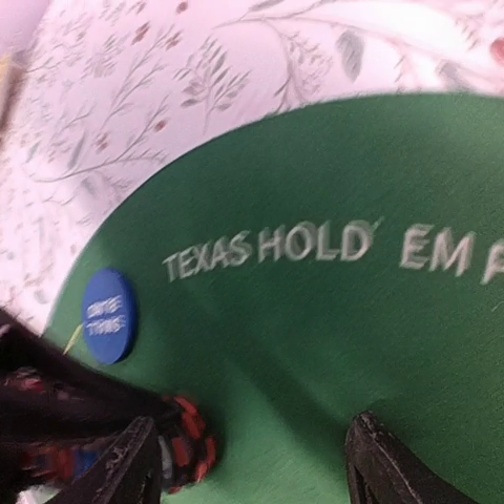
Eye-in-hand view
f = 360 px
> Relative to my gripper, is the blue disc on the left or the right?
Left
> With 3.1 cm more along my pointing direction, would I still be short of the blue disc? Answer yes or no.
Yes
